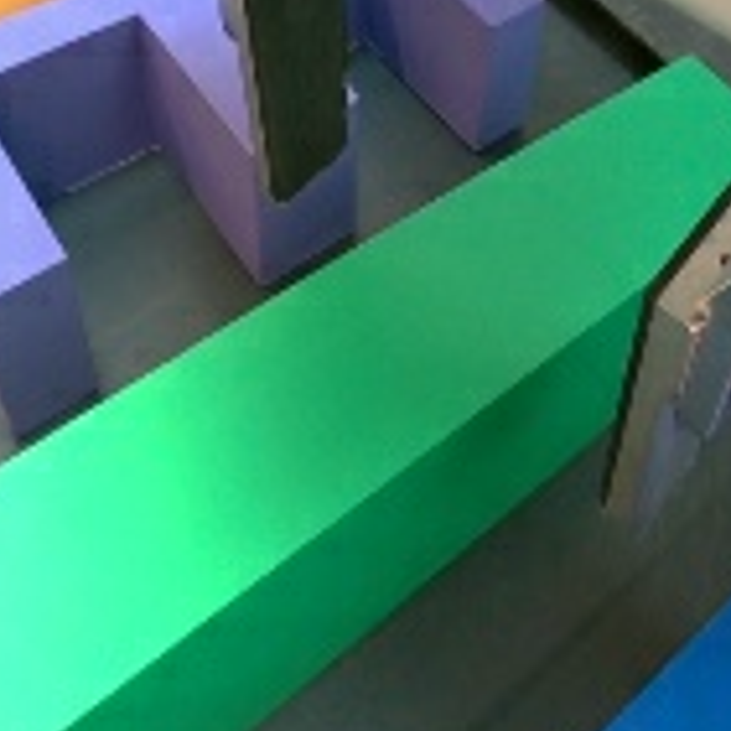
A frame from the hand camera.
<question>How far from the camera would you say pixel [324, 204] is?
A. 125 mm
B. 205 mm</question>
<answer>B</answer>
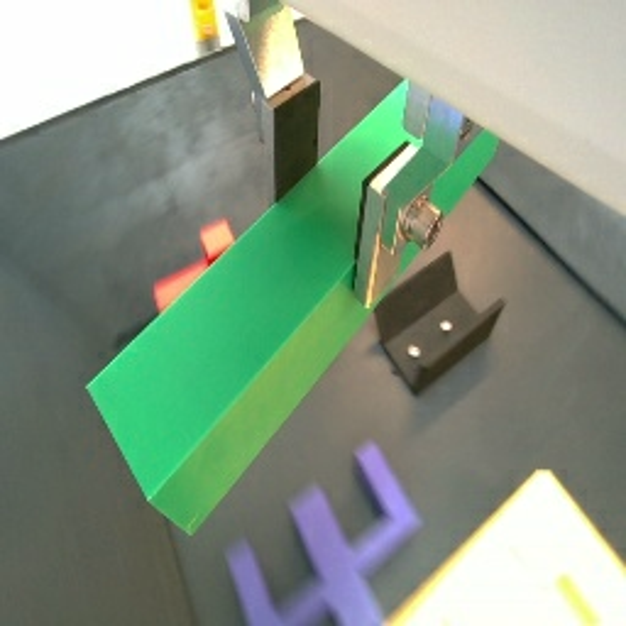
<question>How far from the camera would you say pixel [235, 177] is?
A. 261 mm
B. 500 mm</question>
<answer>B</answer>
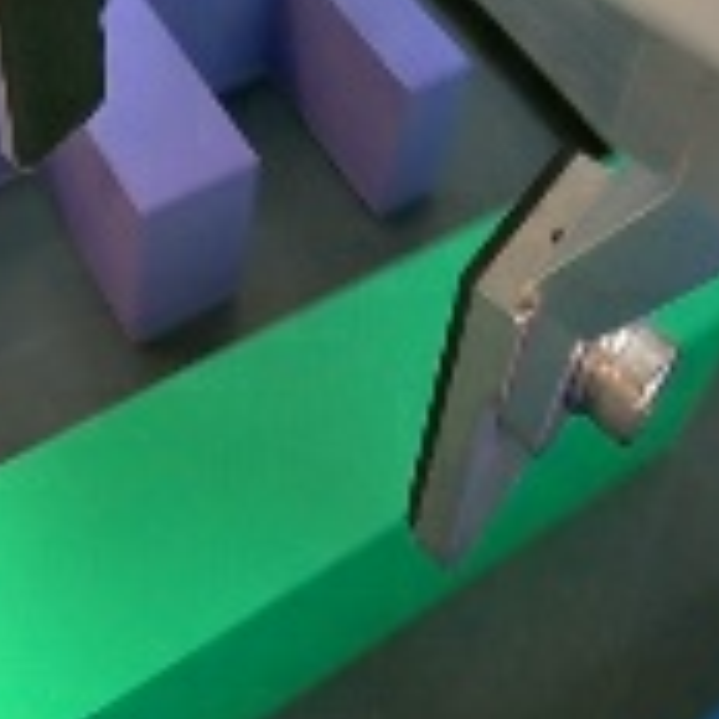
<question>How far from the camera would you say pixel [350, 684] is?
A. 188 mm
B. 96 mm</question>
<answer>A</answer>
